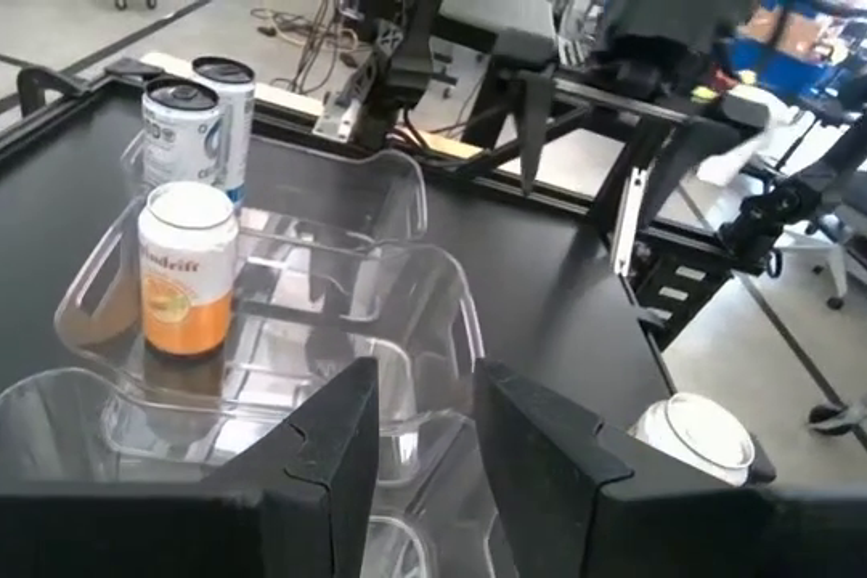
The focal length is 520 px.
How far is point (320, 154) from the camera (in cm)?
67.2
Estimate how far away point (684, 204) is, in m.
3.30
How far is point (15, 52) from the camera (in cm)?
269.2
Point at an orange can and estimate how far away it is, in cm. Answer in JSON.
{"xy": [188, 227], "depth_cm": 33.6}
